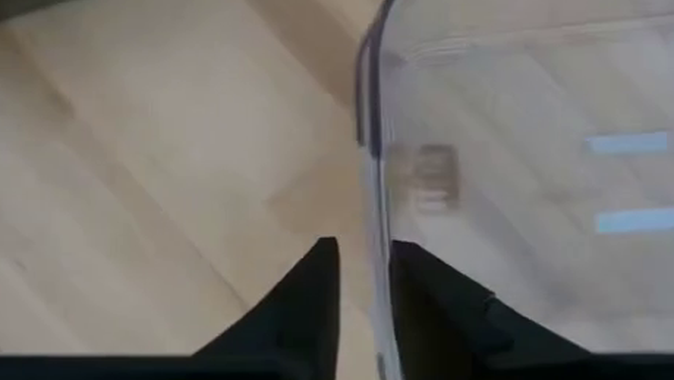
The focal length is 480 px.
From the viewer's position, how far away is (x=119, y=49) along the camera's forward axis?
0.251 meters

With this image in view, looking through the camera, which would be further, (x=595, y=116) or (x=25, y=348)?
(x=25, y=348)

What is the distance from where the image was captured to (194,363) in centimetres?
3.6

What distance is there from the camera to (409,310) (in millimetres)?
88

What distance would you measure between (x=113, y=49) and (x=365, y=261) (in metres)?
0.179

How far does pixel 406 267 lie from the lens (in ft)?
0.292

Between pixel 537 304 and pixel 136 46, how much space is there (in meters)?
0.259

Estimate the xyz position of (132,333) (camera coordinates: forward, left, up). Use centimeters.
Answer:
(27.5, 11.9, -8.3)

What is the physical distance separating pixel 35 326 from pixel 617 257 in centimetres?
33.2

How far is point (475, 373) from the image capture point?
61 mm

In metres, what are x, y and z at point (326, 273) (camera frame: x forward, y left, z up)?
(0.085, 0.002, -0.015)

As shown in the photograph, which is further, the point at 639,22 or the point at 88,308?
the point at 88,308

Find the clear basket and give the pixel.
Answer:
[591, 126]

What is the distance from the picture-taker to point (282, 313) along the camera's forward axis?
0.070 m

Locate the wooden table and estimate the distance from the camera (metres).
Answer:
(122,157), 0.260 metres

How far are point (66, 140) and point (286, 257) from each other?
0.139 metres

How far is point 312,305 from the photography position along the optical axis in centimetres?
7.2

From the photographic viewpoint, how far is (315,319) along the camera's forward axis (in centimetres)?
6.8
